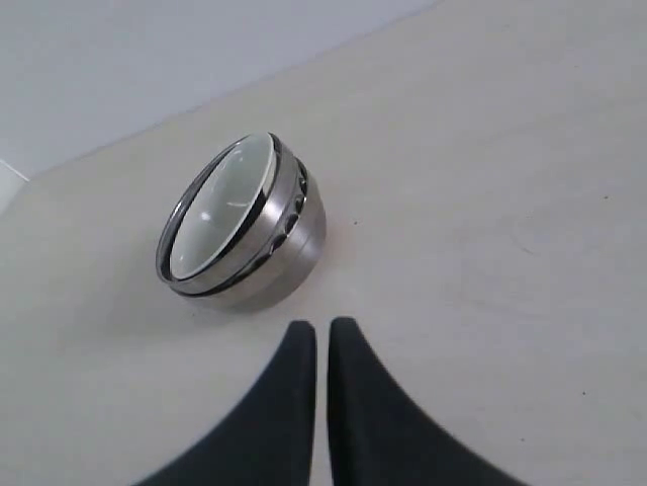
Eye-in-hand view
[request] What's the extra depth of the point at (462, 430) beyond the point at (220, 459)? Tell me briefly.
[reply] By about 206 mm.
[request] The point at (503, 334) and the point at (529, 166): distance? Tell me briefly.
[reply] I get 129 mm.
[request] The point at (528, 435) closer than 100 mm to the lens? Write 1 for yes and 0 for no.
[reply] 0
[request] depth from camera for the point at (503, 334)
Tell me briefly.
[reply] Its depth is about 289 mm.
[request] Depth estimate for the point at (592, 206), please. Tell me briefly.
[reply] Depth: 309 mm.
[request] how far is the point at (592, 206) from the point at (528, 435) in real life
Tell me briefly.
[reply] That's roughly 144 mm.
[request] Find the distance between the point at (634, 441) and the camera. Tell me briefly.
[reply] Depth: 227 mm.
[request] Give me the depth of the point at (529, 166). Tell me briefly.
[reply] Somewhere near 353 mm.
